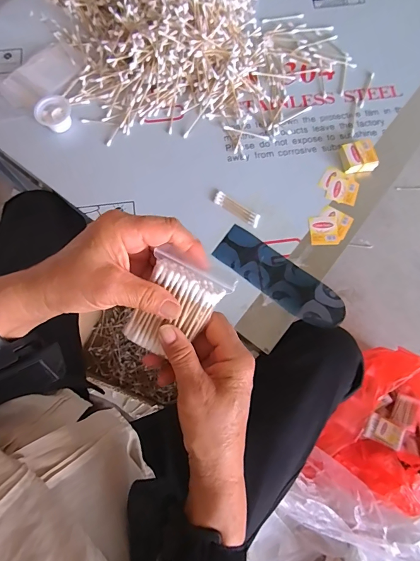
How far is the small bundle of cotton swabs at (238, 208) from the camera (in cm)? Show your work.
Endpoints: (213, 195), (258, 223)
Actual span ≈ 7.8 cm
Apparent span = √((258 − 213)² + (223 − 195)²) = 53 px
Focal length ≈ 350 px
Depth = focal length × actual span ÷ apparent span = 350 × 7.8 ÷ 53 = 51.5 cm
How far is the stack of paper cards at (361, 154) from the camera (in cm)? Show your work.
Endpoints: (340, 156), (378, 156)
Actual span ≈ 5.7 cm
Apparent span = 378 − 340 = 38 px
Depth = focal length × actual span ÷ apparent span = 350 × 5.7 ÷ 38 = 52.5 cm
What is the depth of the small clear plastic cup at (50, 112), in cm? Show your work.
Endpoints: (33, 114), (70, 114)
Actual span ≈ 5.9 cm
Apparent span = 70 − 33 = 37 px
Depth = focal length × actual span ÷ apparent span = 350 × 5.9 ÷ 37 = 55.8 cm
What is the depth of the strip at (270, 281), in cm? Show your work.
Endpoints: (221, 239), (341, 323)
Actual span ≈ 20.5 cm
Apparent span = √((341 − 221)² + (323 − 239)²) = 146 px
Depth = focal length × actual span ÷ apparent span = 350 × 20.5 ÷ 146 = 49.1 cm
